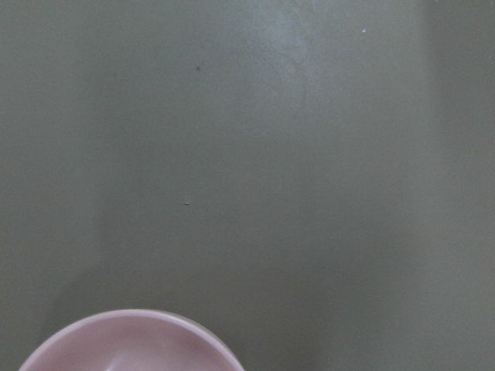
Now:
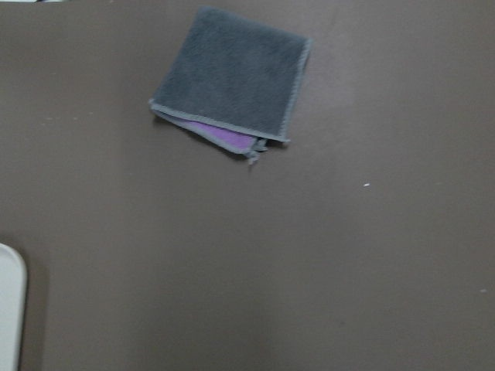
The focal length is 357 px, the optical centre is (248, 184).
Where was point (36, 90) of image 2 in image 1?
out of view
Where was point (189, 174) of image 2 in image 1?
out of view
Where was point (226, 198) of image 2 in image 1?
out of view
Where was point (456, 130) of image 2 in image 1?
out of view
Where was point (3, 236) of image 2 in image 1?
out of view
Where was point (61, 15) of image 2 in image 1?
out of view
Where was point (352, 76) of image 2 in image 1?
out of view
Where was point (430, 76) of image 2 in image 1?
out of view
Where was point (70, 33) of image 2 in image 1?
out of view
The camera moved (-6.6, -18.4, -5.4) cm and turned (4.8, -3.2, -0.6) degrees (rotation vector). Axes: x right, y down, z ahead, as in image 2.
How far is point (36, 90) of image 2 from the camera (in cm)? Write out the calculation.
Same point in image 1: out of view, so can't triangulate
Depth by eye ≈ 37.5 cm
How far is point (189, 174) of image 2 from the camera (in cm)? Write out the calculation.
Same point in image 1: out of view, so can't triangulate
Depth by eye ≈ 34.4 cm
